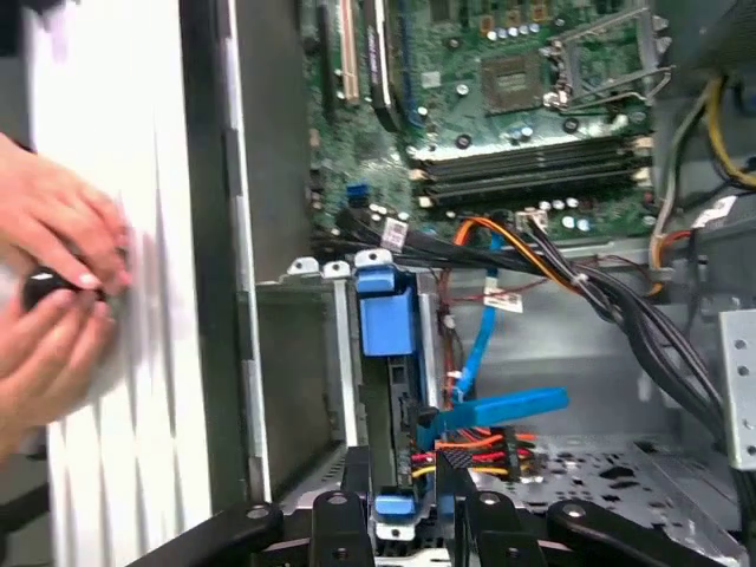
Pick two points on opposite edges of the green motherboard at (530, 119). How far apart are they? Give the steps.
True span ≈ 24.7 cm
Opposite edges: (310, 119), (651, 119)
Span in pixels = 651 - 310 = 341 px
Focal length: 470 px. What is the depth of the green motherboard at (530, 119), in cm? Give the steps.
Distance = focal length · true span / span in pixels = 470 · 24.7 / 341 = 34.0 cm
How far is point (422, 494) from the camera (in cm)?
21.6
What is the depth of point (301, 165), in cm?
34.7
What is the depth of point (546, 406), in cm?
19.0
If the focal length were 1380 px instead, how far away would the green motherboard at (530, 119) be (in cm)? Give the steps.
Distance = focal length · true span / span in pixels = 1380 · 24.7 / 341 = 100.0 cm
